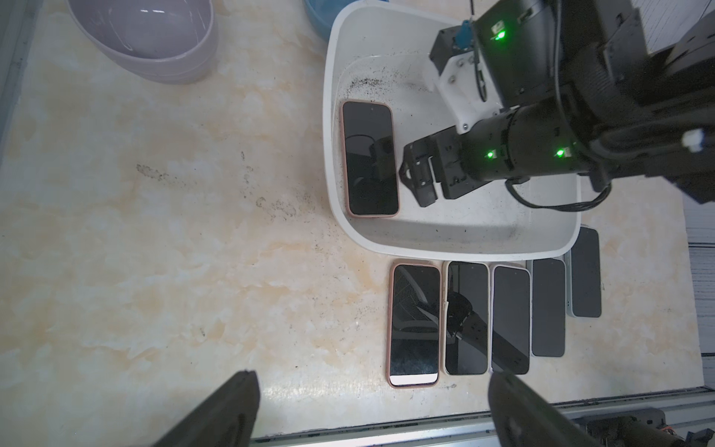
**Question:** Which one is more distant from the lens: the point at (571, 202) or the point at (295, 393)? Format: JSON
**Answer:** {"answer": "point at (571, 202)"}

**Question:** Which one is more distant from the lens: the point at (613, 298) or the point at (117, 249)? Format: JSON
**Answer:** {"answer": "point at (613, 298)"}

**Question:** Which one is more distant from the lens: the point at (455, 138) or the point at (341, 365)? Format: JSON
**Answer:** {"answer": "point at (341, 365)"}

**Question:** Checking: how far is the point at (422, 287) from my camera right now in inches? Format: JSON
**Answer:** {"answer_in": 13.4}

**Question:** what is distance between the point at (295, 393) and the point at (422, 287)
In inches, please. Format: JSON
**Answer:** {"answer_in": 7.7}

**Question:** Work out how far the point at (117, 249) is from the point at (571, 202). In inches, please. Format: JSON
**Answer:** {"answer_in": 21.1}

